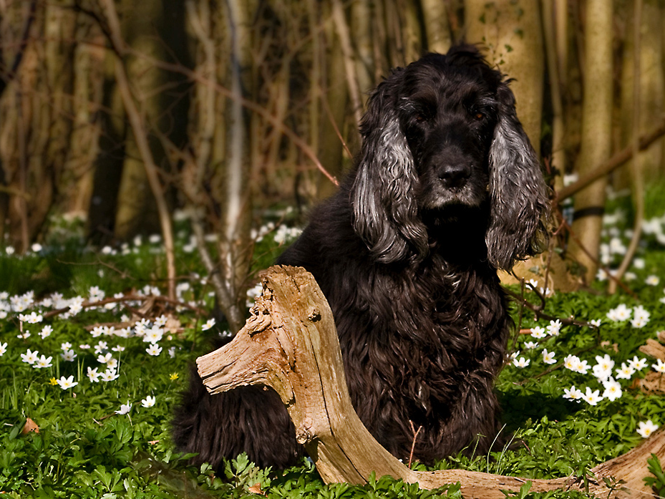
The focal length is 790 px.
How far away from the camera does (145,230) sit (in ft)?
35.1

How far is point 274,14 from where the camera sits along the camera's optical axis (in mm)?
11240

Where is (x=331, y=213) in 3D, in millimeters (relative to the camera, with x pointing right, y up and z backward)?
(-7, 172, -3768)

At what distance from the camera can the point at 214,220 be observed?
6.40 metres

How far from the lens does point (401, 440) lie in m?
3.53

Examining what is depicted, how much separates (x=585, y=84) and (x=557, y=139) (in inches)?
32.0

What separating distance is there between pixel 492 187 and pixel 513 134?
27 centimetres

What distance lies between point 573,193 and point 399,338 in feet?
10.3

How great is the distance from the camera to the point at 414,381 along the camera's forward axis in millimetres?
3515

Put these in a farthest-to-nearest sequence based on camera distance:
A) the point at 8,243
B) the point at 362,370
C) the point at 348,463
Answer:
1. the point at 8,243
2. the point at 362,370
3. the point at 348,463

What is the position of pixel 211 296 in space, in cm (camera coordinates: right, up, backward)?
(-98, -38, -634)

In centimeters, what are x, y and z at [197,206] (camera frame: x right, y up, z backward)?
(-103, 33, -599)

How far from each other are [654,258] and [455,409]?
5.33m

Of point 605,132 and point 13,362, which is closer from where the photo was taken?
point 13,362

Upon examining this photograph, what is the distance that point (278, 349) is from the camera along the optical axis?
107 inches

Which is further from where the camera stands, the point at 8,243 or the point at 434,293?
the point at 8,243

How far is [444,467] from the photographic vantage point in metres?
3.26

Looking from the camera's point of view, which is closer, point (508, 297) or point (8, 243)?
point (508, 297)

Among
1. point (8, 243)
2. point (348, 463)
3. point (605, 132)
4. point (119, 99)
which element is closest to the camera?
point (348, 463)

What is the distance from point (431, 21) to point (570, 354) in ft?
11.5

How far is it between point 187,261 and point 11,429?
4.00 m

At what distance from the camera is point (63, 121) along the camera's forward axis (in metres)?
11.4

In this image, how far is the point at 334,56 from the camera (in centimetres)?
832
